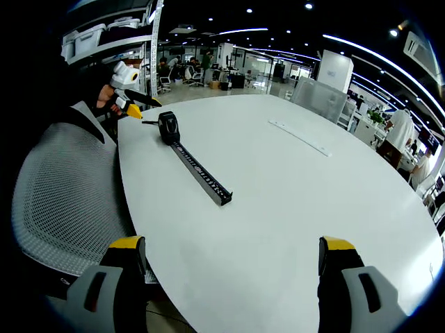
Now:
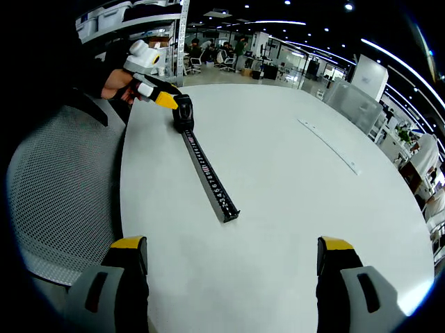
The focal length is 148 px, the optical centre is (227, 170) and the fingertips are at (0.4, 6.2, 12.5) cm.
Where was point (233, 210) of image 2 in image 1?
[227, 194]
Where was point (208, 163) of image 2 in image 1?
[199, 164]
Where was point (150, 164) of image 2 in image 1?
[148, 171]
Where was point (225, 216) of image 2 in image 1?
[222, 199]
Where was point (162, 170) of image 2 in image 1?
[160, 175]
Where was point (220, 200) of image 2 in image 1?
[215, 188]
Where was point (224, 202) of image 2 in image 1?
[219, 189]
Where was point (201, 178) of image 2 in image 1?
[195, 177]
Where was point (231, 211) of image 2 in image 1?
[225, 195]
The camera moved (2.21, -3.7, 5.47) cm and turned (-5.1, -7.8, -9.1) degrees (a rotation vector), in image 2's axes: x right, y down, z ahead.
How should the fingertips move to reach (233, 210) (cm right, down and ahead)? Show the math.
In image 1: (227, 194)
Lens distortion: small
Without the rotation = (227, 194) rotated by (5.1, 7.8, 9.1) degrees = (244, 182)
Parallax in y = 182 - 210 = -28 px
Pixels from centre = 182 - 170 = 12 px
Depth = (focal length * move down - pixels from centre * move ahead) / parallax = (148 * (-3.7) - 12 * 5.47) / (-28) = (-547.6 - 65.64) / (-28) = -613.24 / (-28) = 21.9 cm
Right of the camera: about 0.8 cm
Down from the camera: about 6.1 cm
Offset = (right, down, depth) - fingertips = (0.8, 6.1, 21.9) - (0.4, 6.2, 12.5) = (0.4, -0.1, 9.4) cm
Between the fingers? no
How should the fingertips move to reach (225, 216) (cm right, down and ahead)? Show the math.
In image 1: (222, 199)
Lens distortion: small
Without the rotation = (222, 199) rotated by (5.1, 7.8, 9.1) degrees = (239, 186)
Parallax in y = 186 - 216 = -30 px
Pixels from centre = 186 - 170 = 16 px
Depth = (focal length * move down - pixels from centre * move ahead) / parallax = (148 * (-3.7) - 16 * 5.47) / (-30) = (-547.6 - 87.52) / (-30) = -635.12 / (-30) = 21.2 cm
Right of the camera: about -0.3 cm
Down from the camera: about 6.8 cm
Offset = (right, down, depth) - fingertips = (-0.3, 6.8, 21.2) - (0.4, 6.2, 12.5) = (-0.7, 0.6, 8.7) cm
Between the fingers? no
